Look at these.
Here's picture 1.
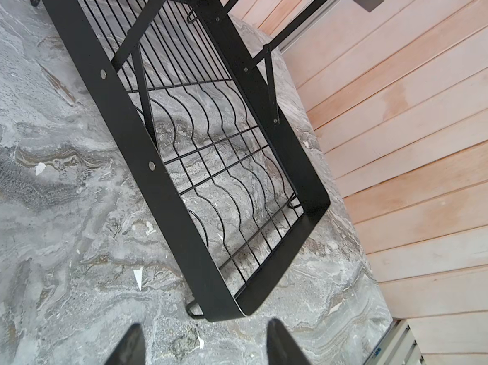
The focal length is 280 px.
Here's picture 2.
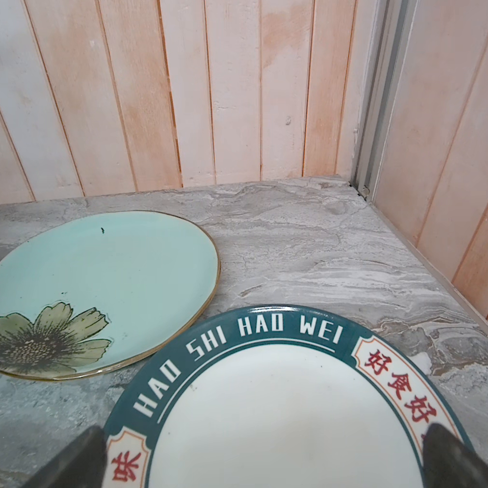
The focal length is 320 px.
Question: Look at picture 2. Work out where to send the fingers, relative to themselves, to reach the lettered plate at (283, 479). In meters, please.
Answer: 0.01 m right, 0.10 m down and 0.05 m forward in the gripper frame.

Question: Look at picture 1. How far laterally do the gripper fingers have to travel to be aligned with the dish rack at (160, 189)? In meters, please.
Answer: Roughly 0.04 m left.

